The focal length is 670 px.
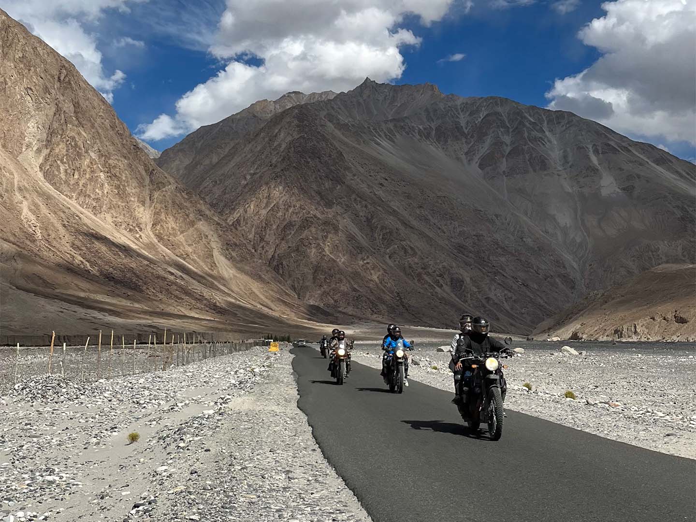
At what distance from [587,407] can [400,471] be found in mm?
9926

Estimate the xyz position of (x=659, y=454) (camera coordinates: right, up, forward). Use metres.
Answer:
(4.49, -2.79, 9.59)

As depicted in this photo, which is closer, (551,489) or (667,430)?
(551,489)

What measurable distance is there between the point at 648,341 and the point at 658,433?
68431 mm

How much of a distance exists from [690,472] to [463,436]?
143 inches

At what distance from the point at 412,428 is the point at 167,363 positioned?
107ft

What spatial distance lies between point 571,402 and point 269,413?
838 cm

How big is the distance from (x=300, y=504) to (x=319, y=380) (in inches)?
674

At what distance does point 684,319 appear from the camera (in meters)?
74.8

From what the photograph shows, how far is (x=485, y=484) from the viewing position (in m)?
7.80

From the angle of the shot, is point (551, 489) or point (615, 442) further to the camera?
point (615, 442)

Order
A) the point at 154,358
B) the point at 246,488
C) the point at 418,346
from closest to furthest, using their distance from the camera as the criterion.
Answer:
the point at 246,488, the point at 154,358, the point at 418,346

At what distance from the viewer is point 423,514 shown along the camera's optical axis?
6730 mm

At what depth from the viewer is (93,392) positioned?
2241 cm

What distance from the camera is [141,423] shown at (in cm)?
1585

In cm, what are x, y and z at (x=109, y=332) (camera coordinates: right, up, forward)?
(-2413, -721, 6738)

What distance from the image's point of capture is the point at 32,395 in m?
20.7

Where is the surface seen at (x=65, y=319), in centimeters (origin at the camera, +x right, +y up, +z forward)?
(-2879, -592, 6775)

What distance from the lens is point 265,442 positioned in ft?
37.5

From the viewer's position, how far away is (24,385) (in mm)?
22719

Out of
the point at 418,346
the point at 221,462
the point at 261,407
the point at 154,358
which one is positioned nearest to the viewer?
the point at 221,462

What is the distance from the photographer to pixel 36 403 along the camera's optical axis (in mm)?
19609
